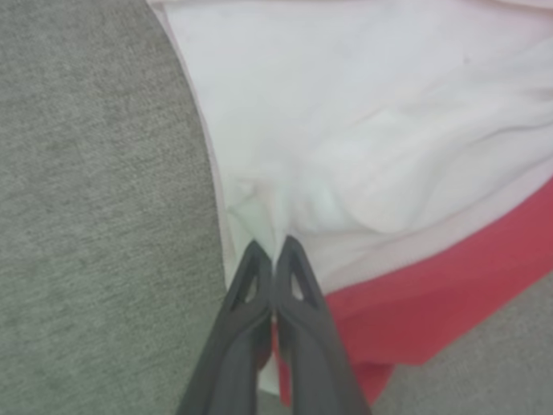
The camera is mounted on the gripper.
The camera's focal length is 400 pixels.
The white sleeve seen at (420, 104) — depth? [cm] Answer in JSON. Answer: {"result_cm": 11.7}
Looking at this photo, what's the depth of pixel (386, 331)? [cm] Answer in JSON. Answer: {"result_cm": 12.0}
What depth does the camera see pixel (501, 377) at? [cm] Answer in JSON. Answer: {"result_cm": 12.5}
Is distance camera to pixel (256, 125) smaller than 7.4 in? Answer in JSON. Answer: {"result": true}
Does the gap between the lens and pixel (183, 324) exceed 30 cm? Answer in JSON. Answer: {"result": false}
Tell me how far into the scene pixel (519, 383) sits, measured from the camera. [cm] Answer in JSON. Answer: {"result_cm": 12.6}
